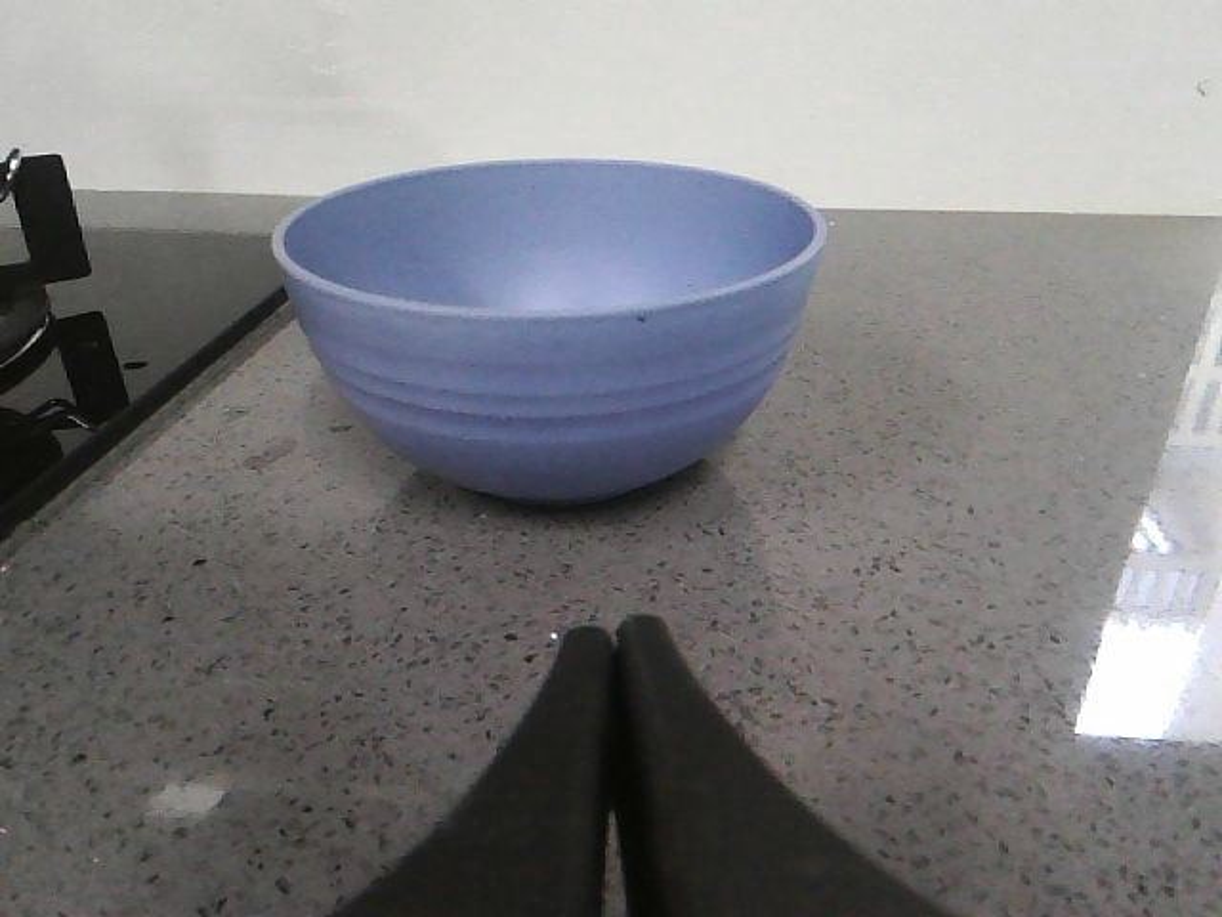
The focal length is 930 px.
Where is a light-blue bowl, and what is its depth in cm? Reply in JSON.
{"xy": [548, 329], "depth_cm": 19.7}
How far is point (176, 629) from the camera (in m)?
0.22
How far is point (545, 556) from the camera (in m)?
0.24
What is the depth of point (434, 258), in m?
0.32
